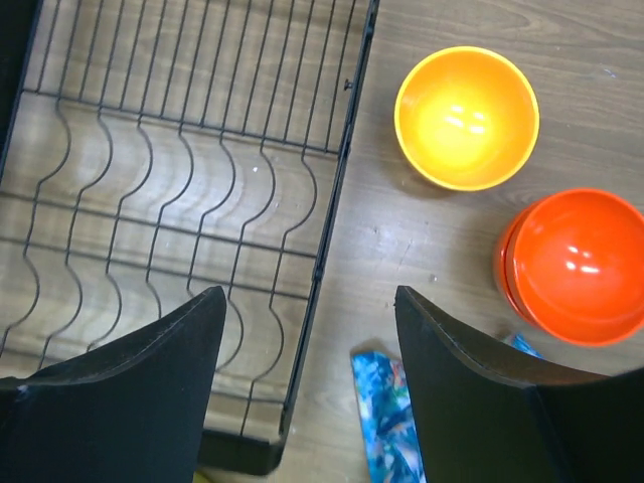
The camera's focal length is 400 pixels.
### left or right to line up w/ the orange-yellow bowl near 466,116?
Right.

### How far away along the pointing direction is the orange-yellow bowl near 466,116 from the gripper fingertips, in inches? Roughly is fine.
9 inches.

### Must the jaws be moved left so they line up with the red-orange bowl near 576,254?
No.

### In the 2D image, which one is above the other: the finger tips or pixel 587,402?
The finger tips.

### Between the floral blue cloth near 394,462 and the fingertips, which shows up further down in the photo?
The floral blue cloth near 394,462.

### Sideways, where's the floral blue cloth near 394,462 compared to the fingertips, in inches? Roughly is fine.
Right: 2 inches.

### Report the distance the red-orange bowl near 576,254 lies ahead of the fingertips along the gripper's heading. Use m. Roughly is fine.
0.11 metres.

